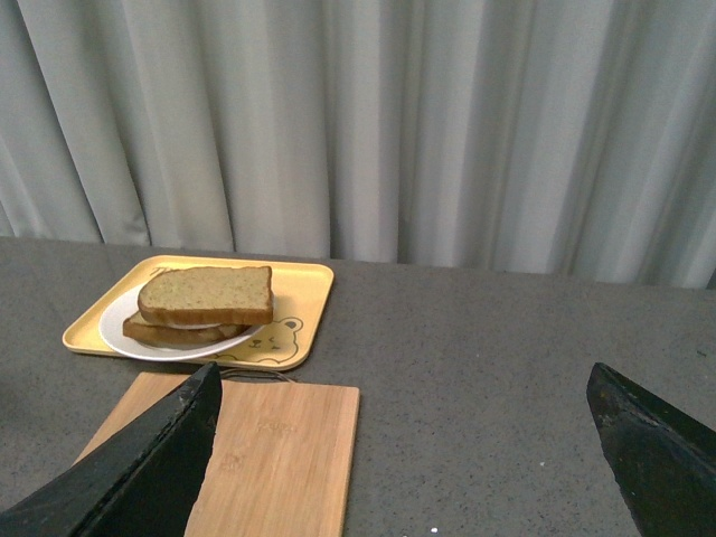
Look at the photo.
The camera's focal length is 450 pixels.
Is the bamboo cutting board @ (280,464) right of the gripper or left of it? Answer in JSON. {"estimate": "left"}
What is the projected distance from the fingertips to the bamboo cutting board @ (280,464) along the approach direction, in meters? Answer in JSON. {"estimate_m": 0.17}
